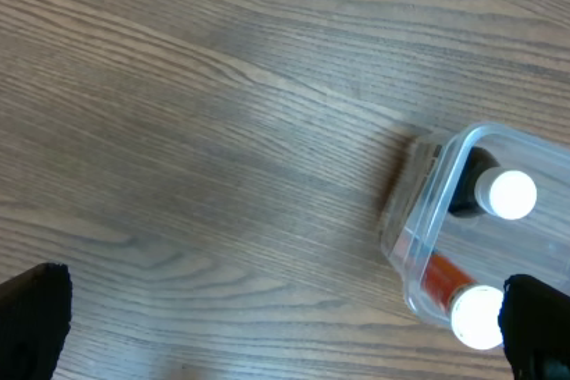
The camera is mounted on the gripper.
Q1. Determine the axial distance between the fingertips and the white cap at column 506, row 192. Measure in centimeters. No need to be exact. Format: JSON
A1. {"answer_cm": 15}

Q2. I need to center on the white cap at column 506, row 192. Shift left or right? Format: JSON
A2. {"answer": "right"}

